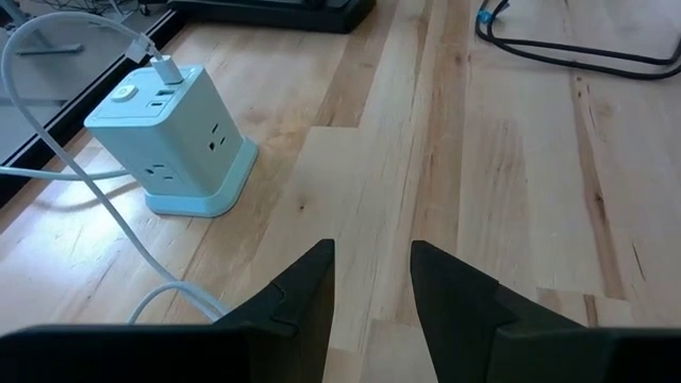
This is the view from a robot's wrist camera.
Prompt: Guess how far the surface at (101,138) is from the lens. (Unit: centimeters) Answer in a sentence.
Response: In camera coordinates, the surface at (101,138) has a depth of 22.6 cm.

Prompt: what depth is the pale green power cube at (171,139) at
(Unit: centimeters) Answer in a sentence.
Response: Along the camera's viewing axis, the pale green power cube at (171,139) is 21.9 cm out.

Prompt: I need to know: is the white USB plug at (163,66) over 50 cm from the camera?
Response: No

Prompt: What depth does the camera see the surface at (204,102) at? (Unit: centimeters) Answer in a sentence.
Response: Along the camera's viewing axis, the surface at (204,102) is 24.2 cm out.

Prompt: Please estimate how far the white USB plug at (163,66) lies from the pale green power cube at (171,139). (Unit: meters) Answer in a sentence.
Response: The vector from the white USB plug at (163,66) to the pale green power cube at (171,139) has a length of 0.049 m.

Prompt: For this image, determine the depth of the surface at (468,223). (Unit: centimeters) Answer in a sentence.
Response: Measured from the camera, the surface at (468,223) is 22.6 cm away.

